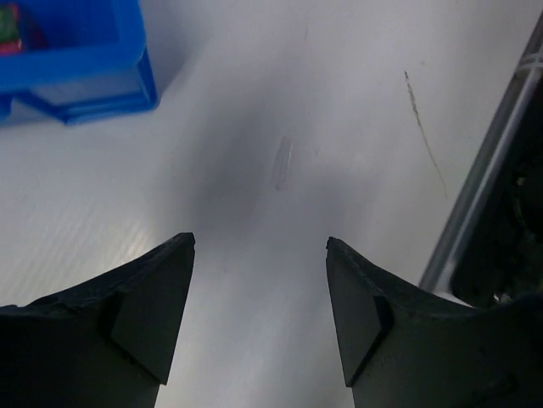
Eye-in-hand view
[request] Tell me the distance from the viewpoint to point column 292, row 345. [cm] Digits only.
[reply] 22.8
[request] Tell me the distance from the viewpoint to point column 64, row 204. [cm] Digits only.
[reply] 19.5
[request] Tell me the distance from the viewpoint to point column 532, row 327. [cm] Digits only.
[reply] 3.6
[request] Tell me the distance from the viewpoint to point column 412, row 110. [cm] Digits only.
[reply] 24.7
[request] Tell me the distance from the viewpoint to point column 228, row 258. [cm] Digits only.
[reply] 21.8
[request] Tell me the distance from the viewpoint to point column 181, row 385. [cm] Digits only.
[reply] 21.2
